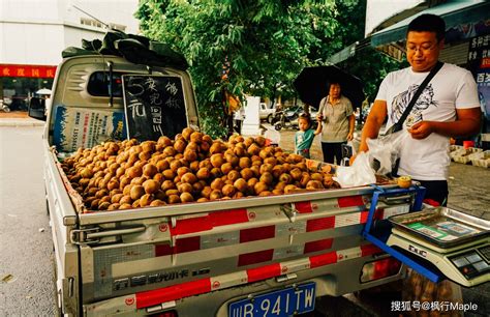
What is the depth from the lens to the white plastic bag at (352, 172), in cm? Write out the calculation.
Opposite edges: (333, 177), (376, 177)
Actual size parallel to the image plane ≈ 30.4 cm
Size in the image = 376 − 333 = 43 px
Focal length ≈ 350 px
Depth = focal length × actual size / size in the image = 350 × 30.4 / 43 = 247.4 cm
